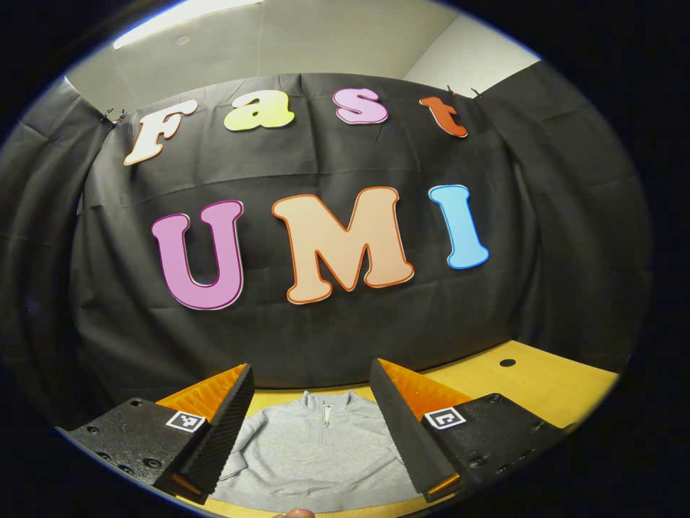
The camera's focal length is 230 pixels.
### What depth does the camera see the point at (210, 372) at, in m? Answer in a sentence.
Seen from the camera, the point at (210, 372) lies at a depth of 0.531 metres.

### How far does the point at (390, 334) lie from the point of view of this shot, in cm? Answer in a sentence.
Relative to the camera, the point at (390, 334) sits at a depth of 59.5 centimetres.

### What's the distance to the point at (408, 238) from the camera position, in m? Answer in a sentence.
The point at (408, 238) has a depth from the camera of 0.631 metres.

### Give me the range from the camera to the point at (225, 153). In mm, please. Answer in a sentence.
The camera is separated from the point at (225, 153) by 557 millimetres.

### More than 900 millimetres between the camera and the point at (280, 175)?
nope

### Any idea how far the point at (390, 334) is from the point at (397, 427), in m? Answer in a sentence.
The direct distance between the point at (390, 334) and the point at (397, 427) works out to 0.546 metres.

